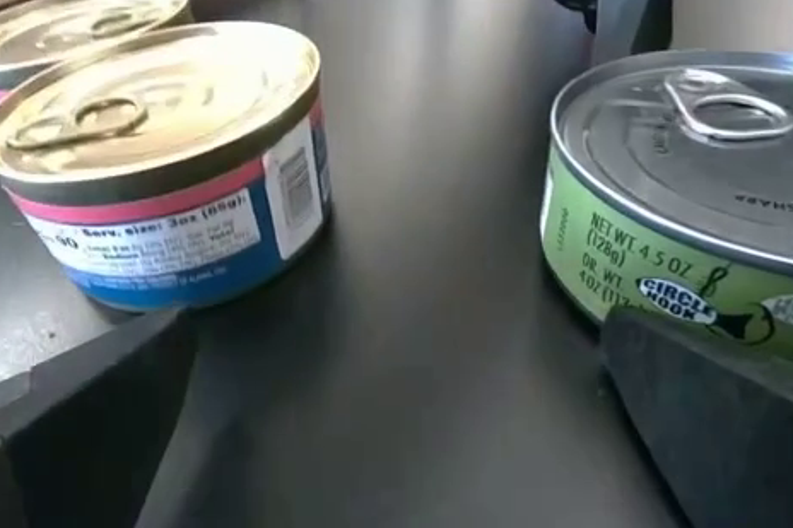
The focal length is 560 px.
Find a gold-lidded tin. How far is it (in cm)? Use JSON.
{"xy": [151, 147], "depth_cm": 11.3}
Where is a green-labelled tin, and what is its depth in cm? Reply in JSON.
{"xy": [720, 212], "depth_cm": 9.5}
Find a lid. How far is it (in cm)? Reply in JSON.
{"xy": [732, 144], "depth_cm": 10.9}
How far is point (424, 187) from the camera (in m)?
0.158
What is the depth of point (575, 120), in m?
0.121
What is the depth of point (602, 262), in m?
0.109
